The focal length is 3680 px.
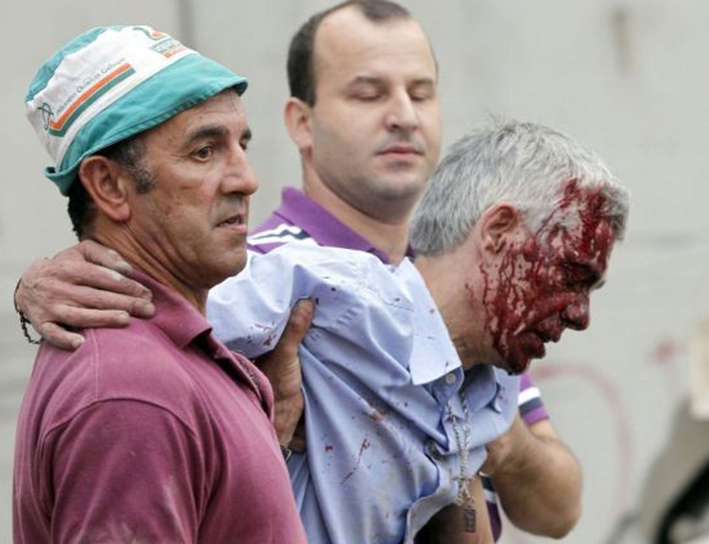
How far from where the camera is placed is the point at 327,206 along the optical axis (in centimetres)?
833

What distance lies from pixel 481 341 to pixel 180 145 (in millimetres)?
1739

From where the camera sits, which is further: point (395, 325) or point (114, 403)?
point (395, 325)

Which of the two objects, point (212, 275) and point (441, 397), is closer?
point (212, 275)

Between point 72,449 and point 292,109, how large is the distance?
13.1 ft

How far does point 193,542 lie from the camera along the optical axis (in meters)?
5.00

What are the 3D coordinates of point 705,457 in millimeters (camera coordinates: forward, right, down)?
(14477, 1379, 730)

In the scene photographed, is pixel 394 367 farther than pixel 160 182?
Yes

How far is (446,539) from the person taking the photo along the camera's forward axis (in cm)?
696

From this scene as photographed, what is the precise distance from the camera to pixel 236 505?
5098 millimetres

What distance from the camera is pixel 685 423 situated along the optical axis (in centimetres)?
1412

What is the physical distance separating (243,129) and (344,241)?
7.87ft

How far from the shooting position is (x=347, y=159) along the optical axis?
27.5 feet

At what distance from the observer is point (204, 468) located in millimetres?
5008

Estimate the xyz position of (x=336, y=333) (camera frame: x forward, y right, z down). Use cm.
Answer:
(643, -3, 11)

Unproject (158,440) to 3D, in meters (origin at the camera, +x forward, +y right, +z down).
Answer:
(4.89, -0.26, 0.22)

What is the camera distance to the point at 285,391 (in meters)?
6.36

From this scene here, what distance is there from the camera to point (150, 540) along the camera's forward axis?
488cm

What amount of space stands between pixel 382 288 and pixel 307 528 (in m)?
0.45

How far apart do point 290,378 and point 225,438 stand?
1288 mm

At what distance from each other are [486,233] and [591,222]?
20 cm

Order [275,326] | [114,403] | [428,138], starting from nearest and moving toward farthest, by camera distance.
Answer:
[114,403], [275,326], [428,138]

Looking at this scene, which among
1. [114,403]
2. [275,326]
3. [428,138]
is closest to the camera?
[114,403]
